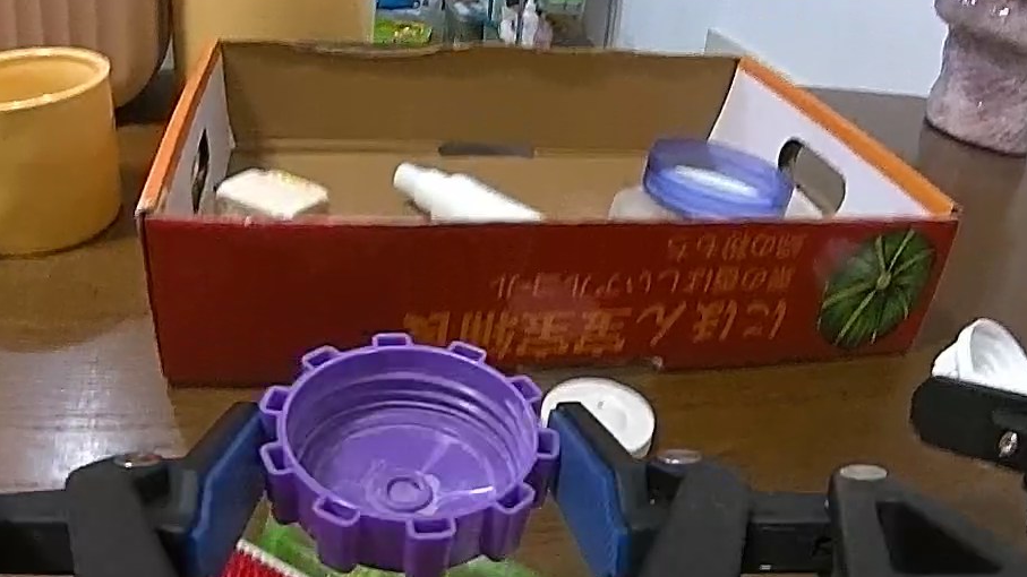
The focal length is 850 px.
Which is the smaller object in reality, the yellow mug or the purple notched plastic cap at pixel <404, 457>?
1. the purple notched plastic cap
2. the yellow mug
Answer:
1. the purple notched plastic cap
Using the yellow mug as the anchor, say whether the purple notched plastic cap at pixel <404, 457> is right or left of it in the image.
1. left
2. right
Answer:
2. right
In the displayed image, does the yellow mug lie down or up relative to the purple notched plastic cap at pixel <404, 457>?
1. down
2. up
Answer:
2. up
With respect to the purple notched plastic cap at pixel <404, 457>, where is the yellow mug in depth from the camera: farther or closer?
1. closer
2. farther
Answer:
2. farther
